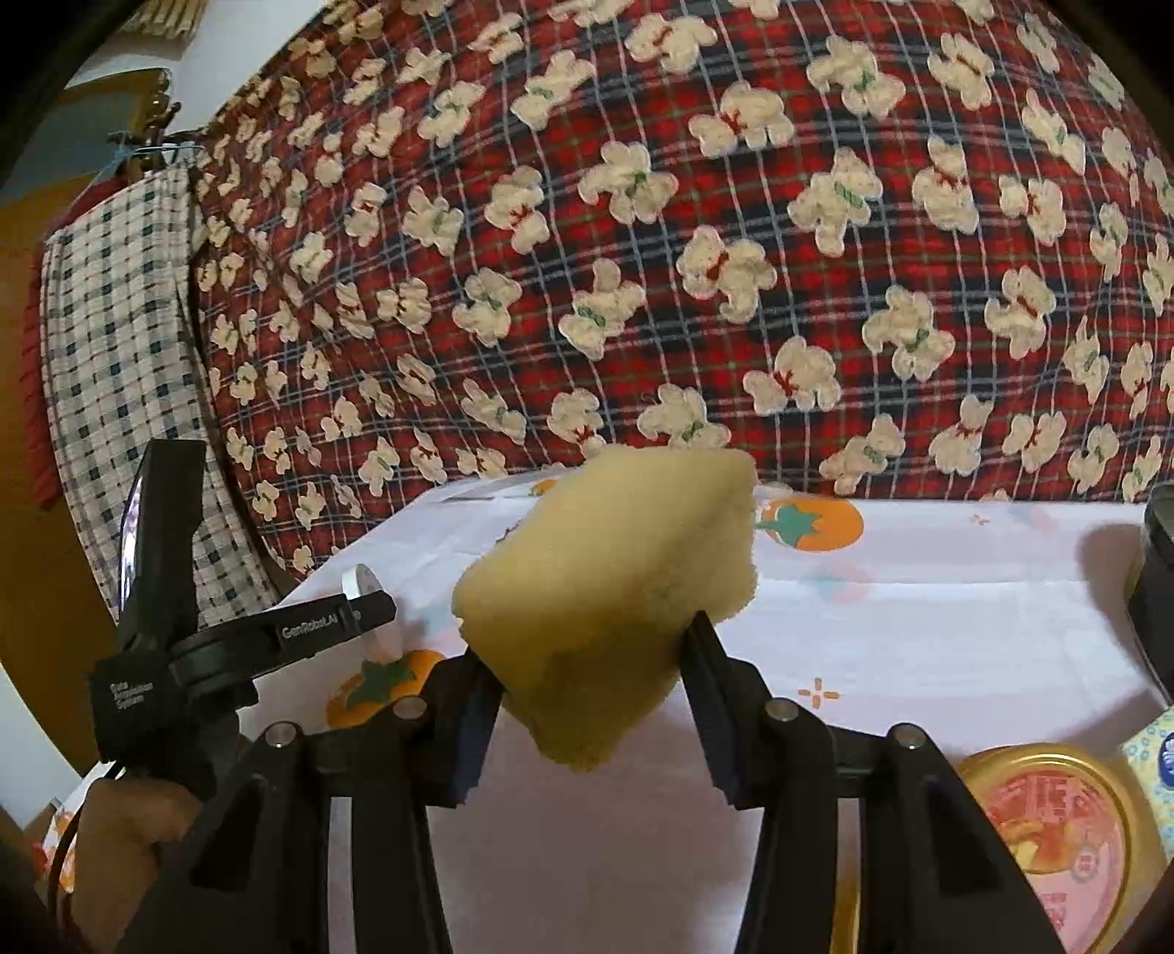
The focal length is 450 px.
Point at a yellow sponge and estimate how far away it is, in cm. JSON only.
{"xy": [577, 610], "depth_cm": 9.1}
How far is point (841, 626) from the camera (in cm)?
22.7
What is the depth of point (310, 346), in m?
0.549
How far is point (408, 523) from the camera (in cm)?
46.4
